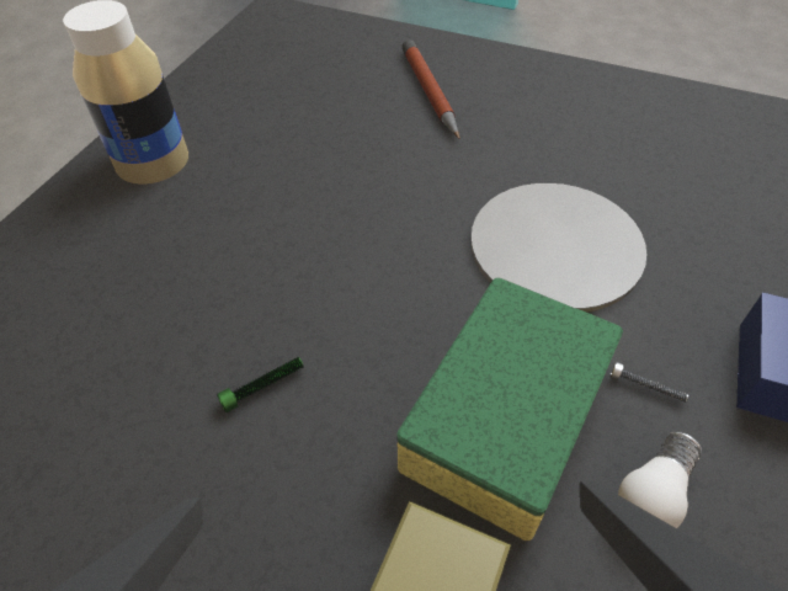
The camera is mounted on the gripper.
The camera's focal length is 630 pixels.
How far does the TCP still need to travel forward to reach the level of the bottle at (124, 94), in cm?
16.9 cm.

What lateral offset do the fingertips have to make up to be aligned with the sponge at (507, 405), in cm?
Right 4.5 cm.

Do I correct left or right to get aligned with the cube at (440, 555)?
Right.

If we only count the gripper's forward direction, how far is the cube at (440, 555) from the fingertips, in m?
0.038 m.

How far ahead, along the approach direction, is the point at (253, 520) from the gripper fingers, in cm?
8.3 cm.

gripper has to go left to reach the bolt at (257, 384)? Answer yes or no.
Yes.

